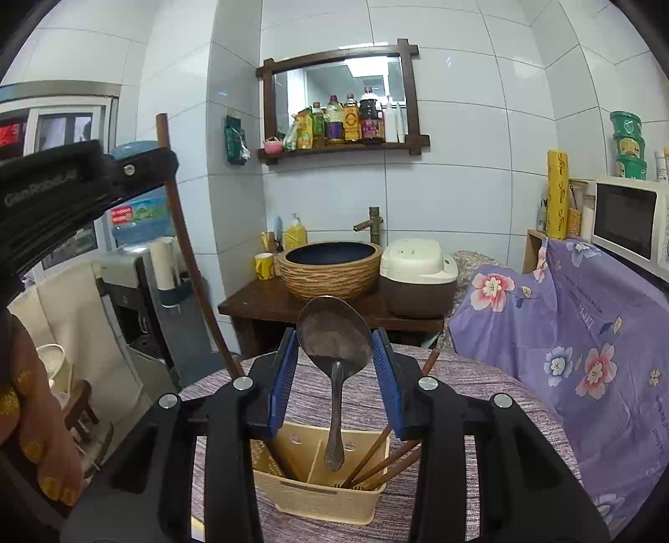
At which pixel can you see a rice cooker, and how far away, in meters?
[418, 276], 0.659 meters

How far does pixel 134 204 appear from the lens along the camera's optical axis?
27.03 inches

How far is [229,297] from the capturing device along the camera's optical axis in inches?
37.96

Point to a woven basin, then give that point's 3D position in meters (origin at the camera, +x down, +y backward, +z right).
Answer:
[330, 267], at (-0.006, -0.786, -0.013)

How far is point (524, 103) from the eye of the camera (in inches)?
29.95

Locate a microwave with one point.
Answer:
(627, 222)

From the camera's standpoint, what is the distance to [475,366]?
47.4 cm

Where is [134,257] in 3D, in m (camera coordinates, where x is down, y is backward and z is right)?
(-0.043, -0.675, -0.677)

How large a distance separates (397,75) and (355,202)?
653 mm

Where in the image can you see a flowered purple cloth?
(565, 326)

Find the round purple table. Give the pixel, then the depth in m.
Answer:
(486, 379), 0.429 m

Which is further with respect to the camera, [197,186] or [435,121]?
[435,121]

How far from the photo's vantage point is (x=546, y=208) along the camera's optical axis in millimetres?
826

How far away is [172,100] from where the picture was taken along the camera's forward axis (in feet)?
2.43

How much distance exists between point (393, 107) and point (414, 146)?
20.6cm

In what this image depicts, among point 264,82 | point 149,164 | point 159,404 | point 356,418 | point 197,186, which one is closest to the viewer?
point 159,404

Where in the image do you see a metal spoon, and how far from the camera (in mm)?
(335, 334), 120 mm

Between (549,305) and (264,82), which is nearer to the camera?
(549,305)

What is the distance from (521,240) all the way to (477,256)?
0.31 meters

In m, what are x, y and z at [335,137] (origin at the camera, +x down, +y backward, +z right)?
(-0.548, -0.967, 0.000)

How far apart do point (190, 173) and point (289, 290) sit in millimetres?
613

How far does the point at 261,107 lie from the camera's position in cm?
106.8

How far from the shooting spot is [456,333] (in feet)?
2.24
